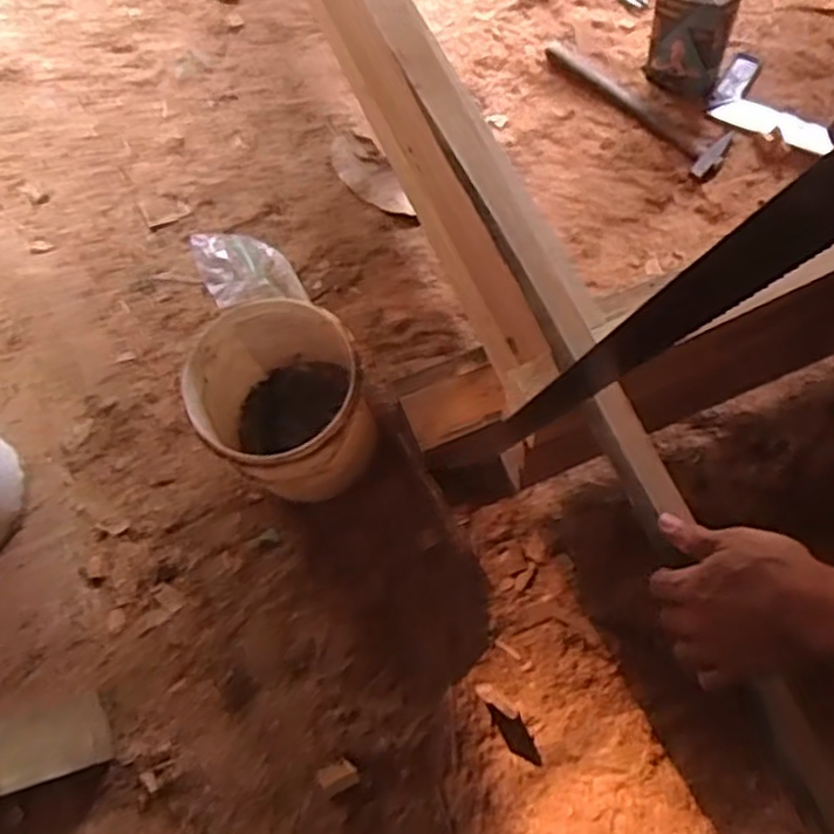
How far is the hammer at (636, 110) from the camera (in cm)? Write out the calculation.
Edges: (544, 51), (730, 147)
Real size parallel to the image plane ≈ 30.3 cm
Apparent size = √((730 − 544)² + (147 − 51)²) = 209 px
Focal length ≈ 800 px
Distance from the camera = focal length × real size / apparent size = 800 × 30.3 / 209 = 116.0 cm
